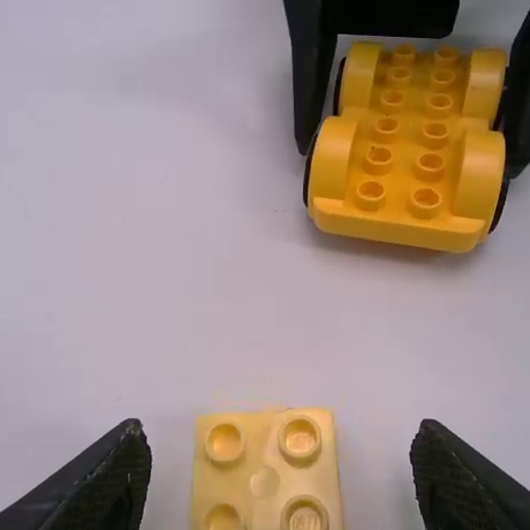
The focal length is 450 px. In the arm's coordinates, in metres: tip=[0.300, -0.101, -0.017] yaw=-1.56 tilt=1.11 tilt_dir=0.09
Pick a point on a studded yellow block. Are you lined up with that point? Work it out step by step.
Studded yellow block: pixel (264, 472)
Where the gripper would land if lowered straight down: (278, 444)
Error right in the image ≈ -0.003 m
Error up in the image ≈ -0.006 m
Image right, in the arm's axes = (cos(yaw), sin(yaw)) = (cos(-1.56), sin(-1.56)) = (0.011, -1.000)
Image up, in the arm's axes = (-sin(yaw), cos(yaw)) = (1.000, 0.011)
Move = error right * image right + error up * image up = -0.003 * (0.011, -1.000) + (-0.006) * (1.000, 0.011) = (-0.006, 0.003) m
New position = tip + move = (0.300, -0.101) + (-0.006, 0.003) = (0.294, -0.098) m
Distance to move = sqrt((-0.006)^2 + 0.003^2) = 0.007 m
Lined up (within 0.02 m)? 0.007 < 0.02, so yes
